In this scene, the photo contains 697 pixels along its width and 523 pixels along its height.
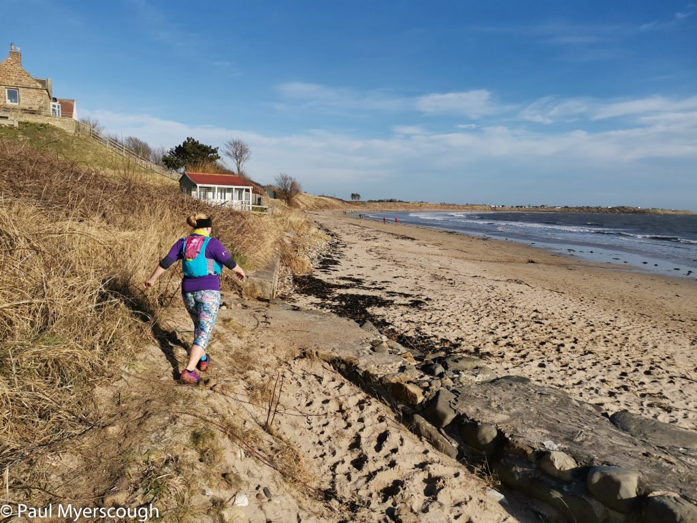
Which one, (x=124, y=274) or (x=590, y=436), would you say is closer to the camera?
(x=590, y=436)

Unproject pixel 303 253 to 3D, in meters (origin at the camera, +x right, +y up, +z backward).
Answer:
(-1.52, 0.27, -13.40)

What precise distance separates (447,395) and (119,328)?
329cm

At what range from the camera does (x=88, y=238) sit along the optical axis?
14.1 feet

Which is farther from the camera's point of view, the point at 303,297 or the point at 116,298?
the point at 303,297

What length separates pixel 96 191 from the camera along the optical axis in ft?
20.0

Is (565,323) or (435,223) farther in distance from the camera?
(435,223)

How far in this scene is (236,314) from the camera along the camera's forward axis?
5.74m

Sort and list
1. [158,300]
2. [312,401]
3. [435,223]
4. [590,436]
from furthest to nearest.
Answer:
1. [435,223]
2. [158,300]
3. [312,401]
4. [590,436]

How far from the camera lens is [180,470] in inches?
98.4

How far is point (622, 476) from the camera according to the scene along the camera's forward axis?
2770 mm

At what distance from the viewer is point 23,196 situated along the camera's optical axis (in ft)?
15.9

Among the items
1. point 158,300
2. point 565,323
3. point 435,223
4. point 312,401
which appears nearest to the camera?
point 312,401

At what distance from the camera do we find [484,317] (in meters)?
7.72

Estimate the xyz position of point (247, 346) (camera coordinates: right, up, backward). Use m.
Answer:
(-1.24, -1.05, -4.83)

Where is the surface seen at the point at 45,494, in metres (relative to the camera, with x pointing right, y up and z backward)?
(-1.64, -1.26, -2.12)

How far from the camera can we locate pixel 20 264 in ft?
10.9

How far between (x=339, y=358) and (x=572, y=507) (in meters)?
2.69

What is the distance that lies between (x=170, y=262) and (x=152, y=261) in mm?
1883

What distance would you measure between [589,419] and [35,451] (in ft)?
14.5

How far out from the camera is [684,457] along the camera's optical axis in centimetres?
319

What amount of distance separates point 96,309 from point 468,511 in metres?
3.63

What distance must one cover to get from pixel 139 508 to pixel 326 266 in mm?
10257
